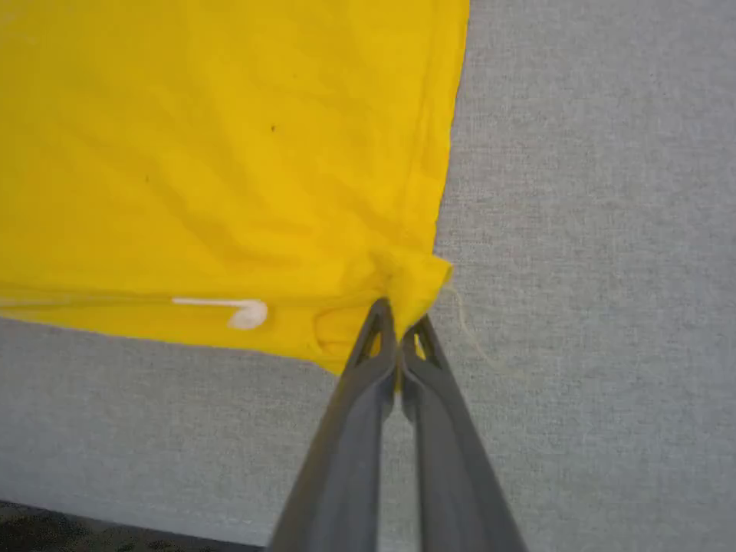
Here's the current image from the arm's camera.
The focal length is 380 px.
the garment at <161, 153> observed depth	17.6cm
closer to viewer the point at <614, 48> vs the point at <685, 253>	the point at <685, 253>
the point at <286, 245> z-depth	15.9cm
range the garment at <161, 153> to the point at <366, 80>	10.0cm
measured distance the point at <685, 253> to the point at <475, 391>	10.0cm
depth at the point at <475, 391>	14.1cm
